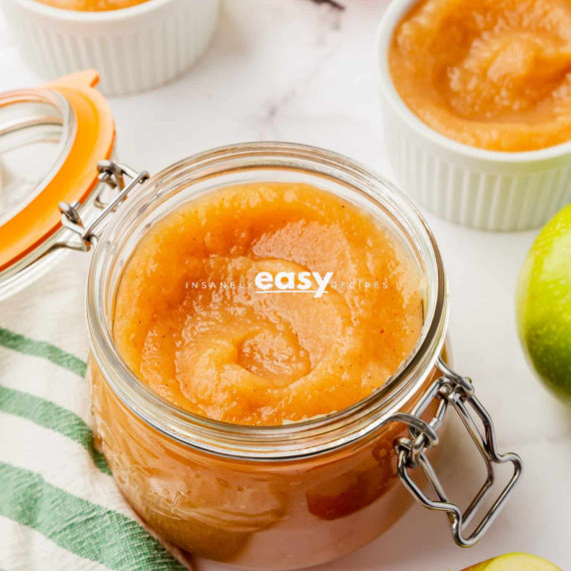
[INFO] estimated width of the jar rim at (x=289, y=432): 96 mm.
[INFO] true width of the metal clamp at (x=428, y=439): 33 mm.
[INFO] required jaw opening for the glass jar with applesauce at (x=302, y=458): 106 mm.
